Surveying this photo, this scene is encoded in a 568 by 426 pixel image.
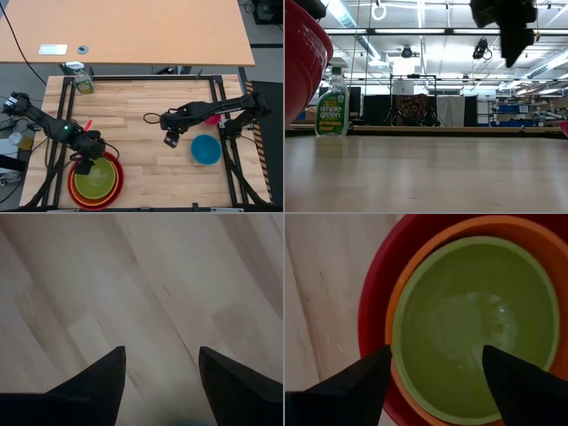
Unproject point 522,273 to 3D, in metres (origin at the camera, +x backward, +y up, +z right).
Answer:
(-0.210, 0.051, 0.105)

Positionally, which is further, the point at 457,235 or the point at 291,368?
the point at 291,368

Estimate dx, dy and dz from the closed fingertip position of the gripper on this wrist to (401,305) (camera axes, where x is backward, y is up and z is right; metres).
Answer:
(-0.064, 0.033, -0.031)

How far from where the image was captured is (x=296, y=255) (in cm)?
23.5

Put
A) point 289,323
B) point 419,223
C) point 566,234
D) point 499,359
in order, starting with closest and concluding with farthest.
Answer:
point 499,359 → point 419,223 → point 566,234 → point 289,323

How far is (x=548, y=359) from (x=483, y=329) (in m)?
0.076

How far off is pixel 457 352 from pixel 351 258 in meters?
0.183

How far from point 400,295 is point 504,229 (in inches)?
4.65

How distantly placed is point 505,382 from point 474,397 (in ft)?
0.471

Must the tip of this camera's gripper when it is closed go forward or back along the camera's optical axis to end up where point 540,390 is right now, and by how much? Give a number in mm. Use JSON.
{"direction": "back", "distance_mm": 46}

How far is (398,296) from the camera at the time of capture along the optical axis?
0.170m

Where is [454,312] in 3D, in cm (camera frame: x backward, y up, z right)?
(-22.6, 0.9, 3.4)

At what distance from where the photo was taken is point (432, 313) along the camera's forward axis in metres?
0.216

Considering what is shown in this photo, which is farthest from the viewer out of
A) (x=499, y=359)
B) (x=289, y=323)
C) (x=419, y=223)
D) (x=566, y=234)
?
(x=289, y=323)

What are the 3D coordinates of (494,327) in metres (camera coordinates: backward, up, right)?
(-0.234, -0.010, 0.083)

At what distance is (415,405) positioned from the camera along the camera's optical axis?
18.1cm

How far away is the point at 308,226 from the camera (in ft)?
0.768

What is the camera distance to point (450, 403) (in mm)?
203

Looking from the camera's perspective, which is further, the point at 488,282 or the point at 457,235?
the point at 488,282

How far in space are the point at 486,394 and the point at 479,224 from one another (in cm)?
17.7

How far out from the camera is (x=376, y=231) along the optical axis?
251 millimetres

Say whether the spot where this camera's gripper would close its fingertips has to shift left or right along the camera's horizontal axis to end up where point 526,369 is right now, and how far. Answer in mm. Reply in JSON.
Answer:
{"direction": "right", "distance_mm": 31}

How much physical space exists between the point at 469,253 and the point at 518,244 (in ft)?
0.179

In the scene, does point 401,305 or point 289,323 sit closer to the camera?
point 401,305

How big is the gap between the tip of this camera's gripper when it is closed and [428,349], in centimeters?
10.8

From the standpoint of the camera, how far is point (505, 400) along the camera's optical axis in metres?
0.084

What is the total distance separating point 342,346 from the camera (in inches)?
10.11
